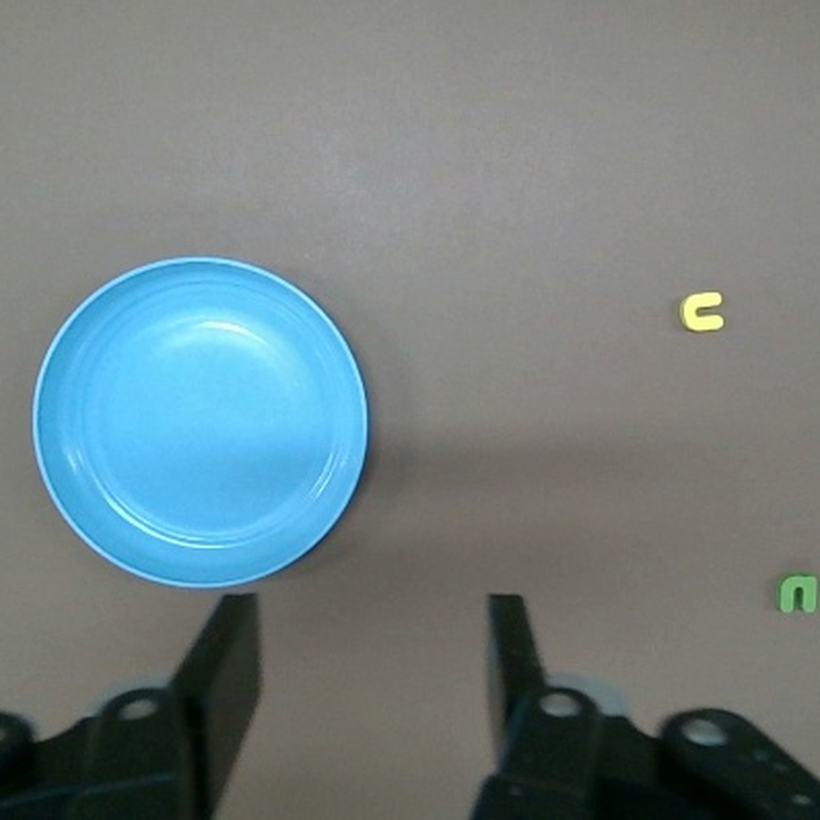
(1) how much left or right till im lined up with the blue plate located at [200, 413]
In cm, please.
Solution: left 12.5 centimetres
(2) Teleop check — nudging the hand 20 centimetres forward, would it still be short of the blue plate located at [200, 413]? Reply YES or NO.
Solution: YES
